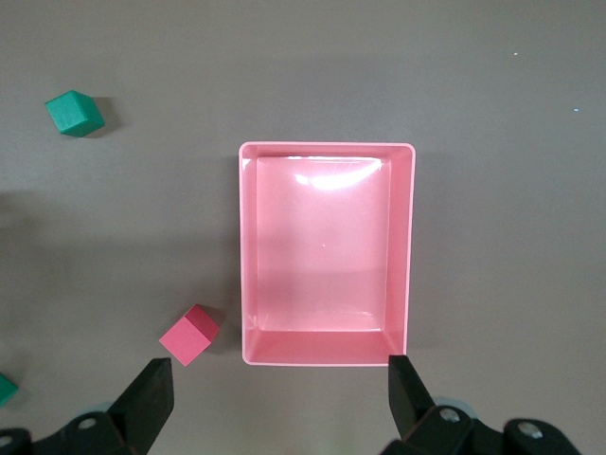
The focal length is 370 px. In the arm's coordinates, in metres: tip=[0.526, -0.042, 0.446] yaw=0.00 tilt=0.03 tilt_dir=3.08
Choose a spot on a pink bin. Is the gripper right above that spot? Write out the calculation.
Pink bin: pixel (327, 206)
Where the gripper would land: (303, 234)
Error right in the picture ≈ 0.038 m
Error up in the picture ≈ 0.046 m
Picture right, in the arm's axes = (cos(yaw), sin(yaw)) = (cos(0.00), sin(0.00)) = (1.000, 0.000)
Picture up, in the arm's axes = (-sin(yaw), cos(yaw)) = (0.000, 1.000)
Move = error right × picture right + error up × picture up = 0.038 × (1.000, 0.000) + 0.046 × (0.000, 1.000) = (0.038, 0.046) m
Target = tip + move = (0.526, -0.042) + (0.038, 0.046) = (0.564, 0.004) m
Distance to move = √(0.038² + 0.046²) = 0.060 m
Lined up (within 0.02 m)? 0.060 ≥ 0.02, so no
